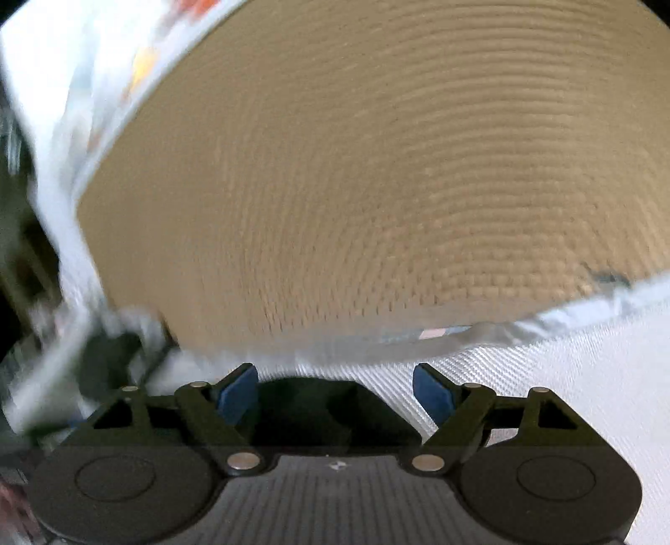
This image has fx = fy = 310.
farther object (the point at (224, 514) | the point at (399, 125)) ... point at (399, 125)
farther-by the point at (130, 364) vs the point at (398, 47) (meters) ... 0.329
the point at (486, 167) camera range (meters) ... 0.209
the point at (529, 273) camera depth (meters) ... 0.224
